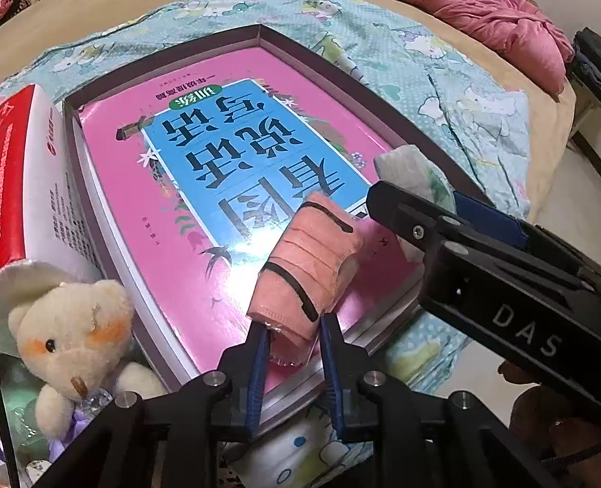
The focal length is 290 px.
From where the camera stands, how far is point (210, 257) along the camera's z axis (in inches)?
6.44

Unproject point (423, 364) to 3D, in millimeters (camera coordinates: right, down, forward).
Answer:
(74, 72, 155)

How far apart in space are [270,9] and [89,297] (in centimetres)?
46.3

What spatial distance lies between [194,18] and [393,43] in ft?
0.96

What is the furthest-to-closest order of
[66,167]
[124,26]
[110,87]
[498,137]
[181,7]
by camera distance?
[181,7] → [124,26] → [498,137] → [110,87] → [66,167]

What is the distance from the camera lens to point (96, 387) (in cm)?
8.1

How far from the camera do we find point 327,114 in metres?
0.23

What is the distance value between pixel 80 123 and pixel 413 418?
29.8 centimetres

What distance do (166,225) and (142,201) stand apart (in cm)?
2.8

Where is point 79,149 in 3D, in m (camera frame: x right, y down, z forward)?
(-0.176, -0.076, 0.177)

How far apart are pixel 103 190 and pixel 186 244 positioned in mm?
84

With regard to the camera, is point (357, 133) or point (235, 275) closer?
point (235, 275)

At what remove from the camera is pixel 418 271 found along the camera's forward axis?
0.573 ft

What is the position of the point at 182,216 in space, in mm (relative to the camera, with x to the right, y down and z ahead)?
(-74, -17, 173)

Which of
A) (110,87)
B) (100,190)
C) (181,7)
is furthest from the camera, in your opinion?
(181,7)

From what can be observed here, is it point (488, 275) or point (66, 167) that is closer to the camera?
point (488, 275)

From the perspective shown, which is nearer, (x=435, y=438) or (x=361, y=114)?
(x=435, y=438)

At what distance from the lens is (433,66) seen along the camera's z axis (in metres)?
0.30

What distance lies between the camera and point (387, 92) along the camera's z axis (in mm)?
258

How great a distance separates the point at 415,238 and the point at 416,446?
0.08m

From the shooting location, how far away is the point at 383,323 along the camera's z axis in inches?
5.74

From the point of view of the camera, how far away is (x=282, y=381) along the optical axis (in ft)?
0.43

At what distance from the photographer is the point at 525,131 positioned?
0.25 meters
